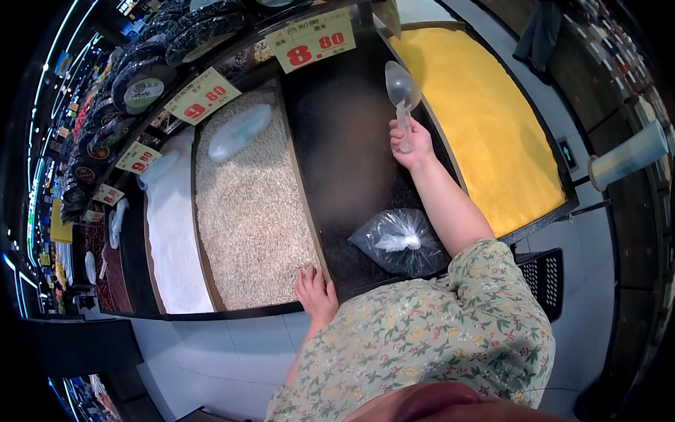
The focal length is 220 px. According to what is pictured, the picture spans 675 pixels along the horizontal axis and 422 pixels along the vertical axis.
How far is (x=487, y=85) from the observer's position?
0.43 metres

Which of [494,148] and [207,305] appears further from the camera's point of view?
[207,305]

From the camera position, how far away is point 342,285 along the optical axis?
541mm

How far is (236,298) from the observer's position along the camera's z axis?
2.084 ft

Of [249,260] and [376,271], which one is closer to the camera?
[376,271]

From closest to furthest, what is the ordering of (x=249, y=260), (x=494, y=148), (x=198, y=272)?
1. (x=494, y=148)
2. (x=249, y=260)
3. (x=198, y=272)

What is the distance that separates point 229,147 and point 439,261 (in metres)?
0.64

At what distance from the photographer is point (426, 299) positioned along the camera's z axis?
0.28 metres

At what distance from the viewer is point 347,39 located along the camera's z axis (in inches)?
18.46

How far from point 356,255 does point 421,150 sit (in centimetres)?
28.0

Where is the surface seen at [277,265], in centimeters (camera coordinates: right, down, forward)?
(-16.6, 14.9, 58.9)

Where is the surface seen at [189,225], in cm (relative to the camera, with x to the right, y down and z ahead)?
(-52.4, 5.4, 66.6)

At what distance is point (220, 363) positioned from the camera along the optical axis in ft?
5.80

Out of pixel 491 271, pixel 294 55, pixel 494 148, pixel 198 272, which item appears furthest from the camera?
pixel 198 272

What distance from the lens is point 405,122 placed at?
1.409 feet

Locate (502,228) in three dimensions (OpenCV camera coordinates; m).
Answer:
(0.430, 0.049, 0.471)

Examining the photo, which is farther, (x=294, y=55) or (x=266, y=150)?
(x=266, y=150)

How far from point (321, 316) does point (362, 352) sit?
0.898 ft

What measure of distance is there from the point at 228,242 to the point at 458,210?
0.61 metres

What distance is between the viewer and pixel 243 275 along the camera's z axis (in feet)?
1.97

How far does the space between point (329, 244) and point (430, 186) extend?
10.95 inches

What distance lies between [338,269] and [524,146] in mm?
570

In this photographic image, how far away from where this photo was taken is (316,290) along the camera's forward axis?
1.647 ft
